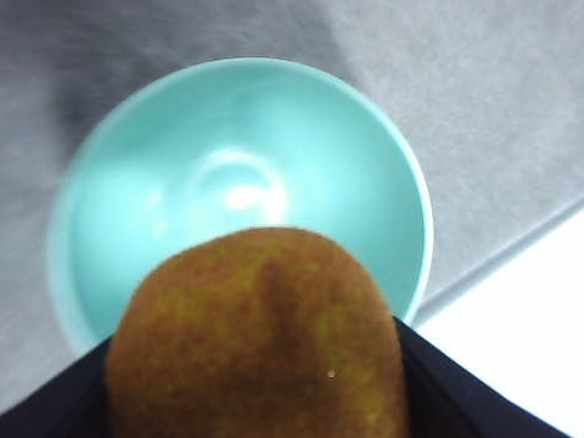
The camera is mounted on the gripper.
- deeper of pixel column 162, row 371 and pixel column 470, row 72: pixel column 470, row 72
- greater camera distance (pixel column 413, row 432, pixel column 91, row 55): pixel column 91, row 55
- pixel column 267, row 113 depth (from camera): 196 mm
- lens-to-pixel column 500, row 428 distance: 80 mm
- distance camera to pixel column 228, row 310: 86 mm
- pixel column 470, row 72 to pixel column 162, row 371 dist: 191 mm
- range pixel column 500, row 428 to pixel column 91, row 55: 184 mm
